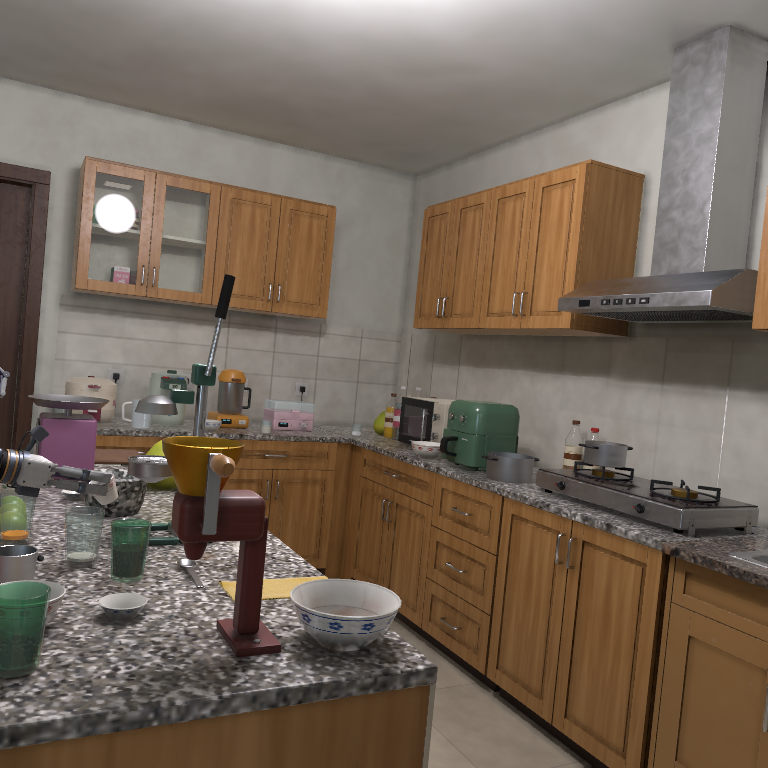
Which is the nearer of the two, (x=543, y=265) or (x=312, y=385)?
(x=543, y=265)

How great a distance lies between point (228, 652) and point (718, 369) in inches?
88.57

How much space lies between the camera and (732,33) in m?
2.490

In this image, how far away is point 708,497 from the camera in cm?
244.7

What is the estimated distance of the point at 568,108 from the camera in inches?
133.59

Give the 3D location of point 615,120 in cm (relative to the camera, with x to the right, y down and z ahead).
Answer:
(105.8, -120.4, 324.6)

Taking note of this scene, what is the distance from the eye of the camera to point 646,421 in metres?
2.967

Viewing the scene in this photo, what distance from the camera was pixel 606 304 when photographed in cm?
257.5

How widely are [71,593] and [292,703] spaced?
0.504 meters

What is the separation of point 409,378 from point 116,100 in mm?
2389

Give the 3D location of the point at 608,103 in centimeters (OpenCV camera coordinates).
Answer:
(103.9, -129.8, 328.7)

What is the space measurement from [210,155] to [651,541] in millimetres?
3315

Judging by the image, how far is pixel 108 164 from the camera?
12.007ft

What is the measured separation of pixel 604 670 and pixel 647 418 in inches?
43.22

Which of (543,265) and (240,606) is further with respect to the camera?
(543,265)

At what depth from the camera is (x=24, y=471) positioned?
4.265ft

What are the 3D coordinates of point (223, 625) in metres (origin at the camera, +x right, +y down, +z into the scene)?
(-0.255, 0.384, 1.130)

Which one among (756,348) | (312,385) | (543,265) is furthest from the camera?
(312,385)

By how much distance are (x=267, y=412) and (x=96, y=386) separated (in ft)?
3.220

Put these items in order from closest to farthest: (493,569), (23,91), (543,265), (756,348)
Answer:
1. (756,348)
2. (493,569)
3. (543,265)
4. (23,91)

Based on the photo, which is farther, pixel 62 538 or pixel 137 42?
pixel 137 42

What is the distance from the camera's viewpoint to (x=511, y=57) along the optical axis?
290.3 cm

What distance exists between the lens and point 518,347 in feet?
12.303
